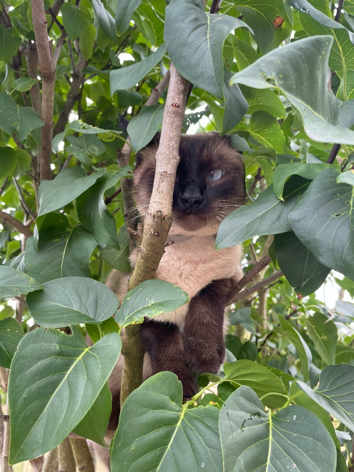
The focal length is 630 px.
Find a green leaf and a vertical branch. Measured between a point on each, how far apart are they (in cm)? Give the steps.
Green leaf: at (54, 387), depth: about 44.2 cm
Vertical branch: at (156, 221), depth: about 48.6 cm
Offset in the image plane: about 13.8 cm
Depth offset = 48.6 - 44.2 = 4.4 cm
Distance = sqrt(offset in the image plane^2 + depth offset^2) = sqrt(13.8^2 + 4.4^2) = 14.5 cm
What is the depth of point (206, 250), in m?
0.655
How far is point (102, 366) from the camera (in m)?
0.441
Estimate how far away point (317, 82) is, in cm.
42.4
